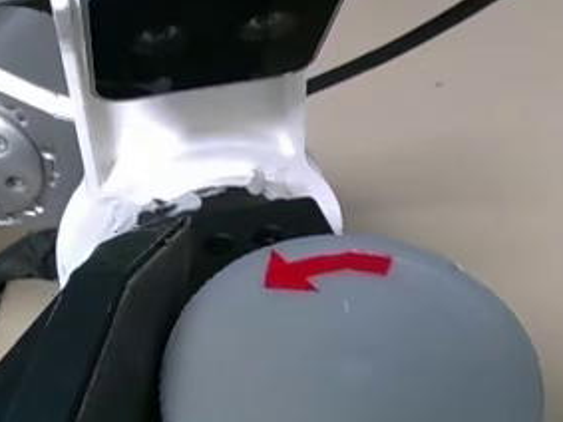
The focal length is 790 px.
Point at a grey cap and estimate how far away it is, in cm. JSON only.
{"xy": [355, 403], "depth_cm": 10.1}
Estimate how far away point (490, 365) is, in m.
0.11
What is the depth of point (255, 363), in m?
0.10
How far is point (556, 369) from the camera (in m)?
0.33
